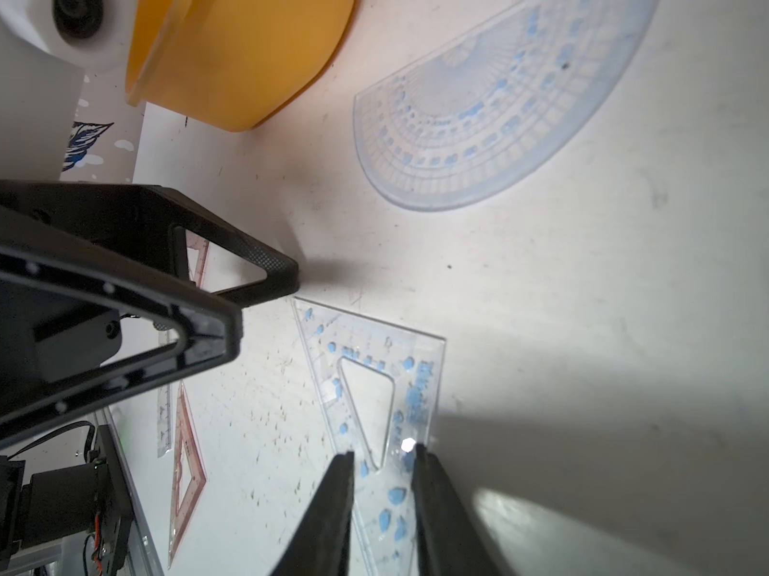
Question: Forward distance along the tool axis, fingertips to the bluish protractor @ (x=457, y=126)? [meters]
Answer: 0.054

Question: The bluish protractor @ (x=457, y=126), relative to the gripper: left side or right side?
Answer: right

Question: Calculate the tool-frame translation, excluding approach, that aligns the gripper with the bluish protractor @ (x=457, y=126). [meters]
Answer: 0.025 right and 0.084 up

